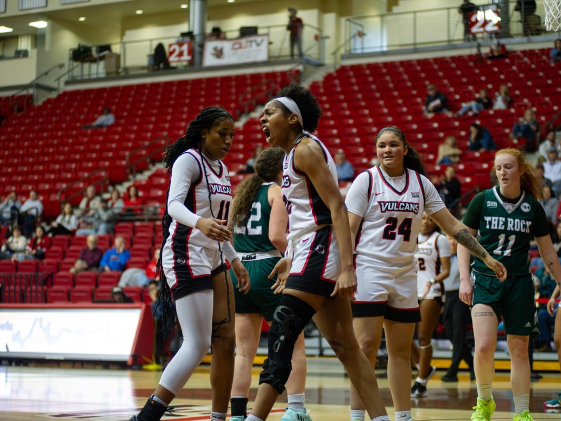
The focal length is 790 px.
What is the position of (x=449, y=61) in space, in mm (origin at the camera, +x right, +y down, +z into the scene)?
(4765, -4214, 22371)

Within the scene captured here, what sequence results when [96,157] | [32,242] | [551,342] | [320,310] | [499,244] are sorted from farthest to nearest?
[96,157], [32,242], [551,342], [499,244], [320,310]

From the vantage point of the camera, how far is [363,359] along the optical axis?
4.44m

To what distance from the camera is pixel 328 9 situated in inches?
1116

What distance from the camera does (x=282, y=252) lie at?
5.53 metres

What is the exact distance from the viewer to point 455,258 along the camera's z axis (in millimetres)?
10140

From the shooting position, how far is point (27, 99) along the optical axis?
1130 inches

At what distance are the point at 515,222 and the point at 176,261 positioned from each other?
257 centimetres

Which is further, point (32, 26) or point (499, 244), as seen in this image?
point (32, 26)

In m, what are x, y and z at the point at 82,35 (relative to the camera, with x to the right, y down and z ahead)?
(-7.77, -6.89, 31.23)

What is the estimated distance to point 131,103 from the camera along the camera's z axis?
2593 cm

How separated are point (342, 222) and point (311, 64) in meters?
22.0

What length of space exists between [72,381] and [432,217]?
5958 millimetres

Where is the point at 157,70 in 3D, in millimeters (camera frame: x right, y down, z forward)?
(-4271, -4877, 27658)

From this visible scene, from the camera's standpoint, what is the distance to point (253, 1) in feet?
97.9

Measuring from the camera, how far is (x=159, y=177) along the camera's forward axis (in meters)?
20.3

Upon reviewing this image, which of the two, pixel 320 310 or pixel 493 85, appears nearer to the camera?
pixel 320 310

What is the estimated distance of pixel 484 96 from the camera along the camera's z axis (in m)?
18.6

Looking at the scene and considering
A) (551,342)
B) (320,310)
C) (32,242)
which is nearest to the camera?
(320,310)

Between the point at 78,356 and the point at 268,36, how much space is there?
15894mm

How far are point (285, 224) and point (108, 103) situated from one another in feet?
72.3

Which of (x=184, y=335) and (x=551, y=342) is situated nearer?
(x=184, y=335)

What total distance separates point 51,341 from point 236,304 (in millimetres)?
7832
